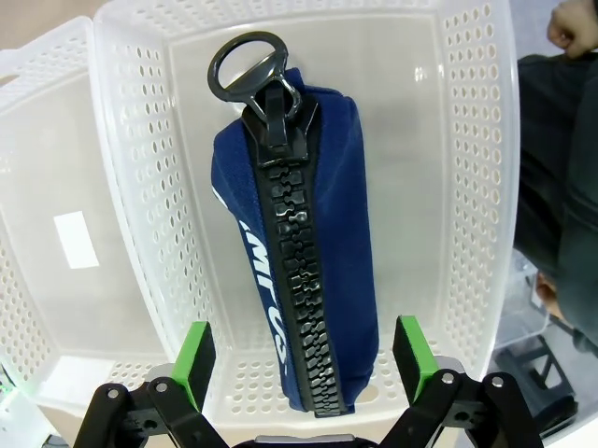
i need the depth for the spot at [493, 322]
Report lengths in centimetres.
~19.0cm
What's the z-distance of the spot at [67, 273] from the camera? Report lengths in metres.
~0.259m
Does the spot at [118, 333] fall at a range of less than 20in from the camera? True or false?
true
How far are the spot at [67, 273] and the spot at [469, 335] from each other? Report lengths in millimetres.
~343mm
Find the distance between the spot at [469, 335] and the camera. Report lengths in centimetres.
~22.3cm
